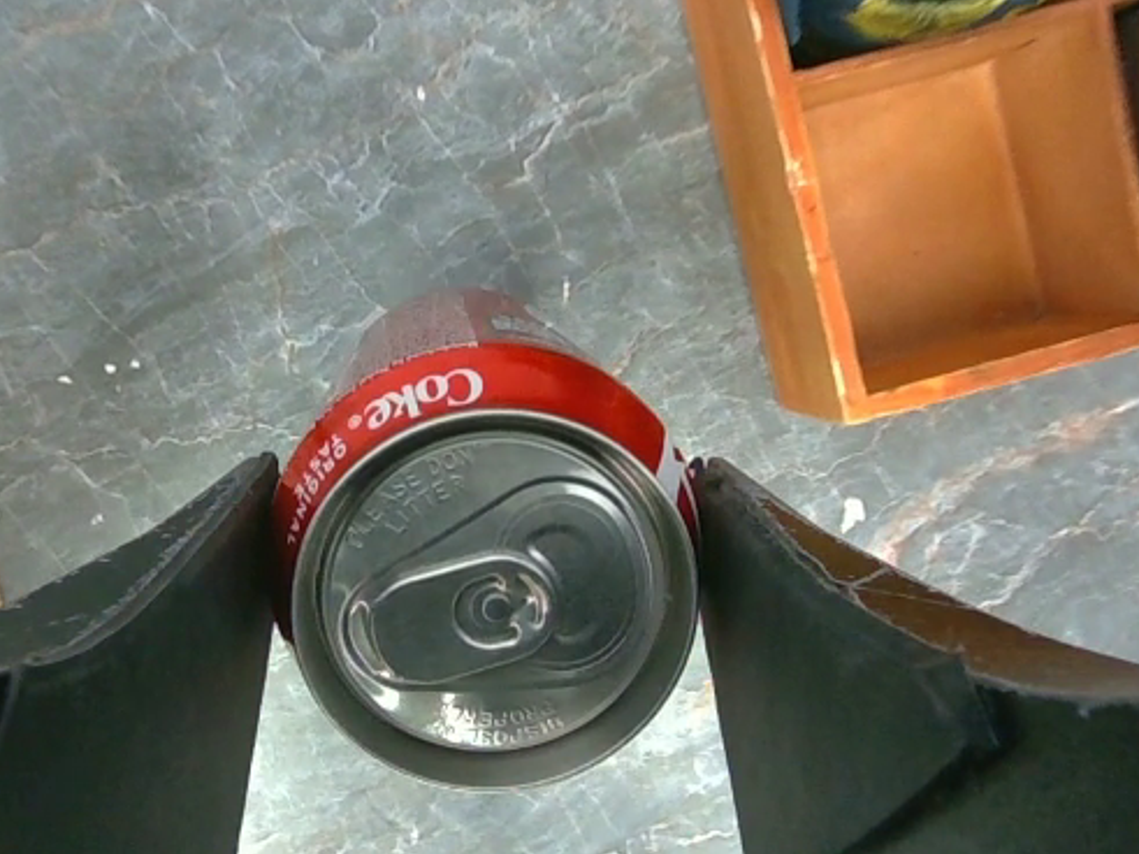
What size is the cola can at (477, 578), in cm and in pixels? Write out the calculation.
True span: about 6.1 cm
Opposite edges: (374, 755), (601, 369)
Span in the image = sqrt((601 - 374)^2 + (755 - 369)^2) = 448 px
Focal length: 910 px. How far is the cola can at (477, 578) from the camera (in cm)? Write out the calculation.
Depth = focal length * true span / span in the image = 910 * 6.1 / 448 = 12.4 cm
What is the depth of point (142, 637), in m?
0.08
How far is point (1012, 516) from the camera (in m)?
0.29
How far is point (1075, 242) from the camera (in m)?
0.26
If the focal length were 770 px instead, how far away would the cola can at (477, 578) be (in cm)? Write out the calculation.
Depth = focal length * true span / span in the image = 770 * 6.1 / 448 = 10.5 cm
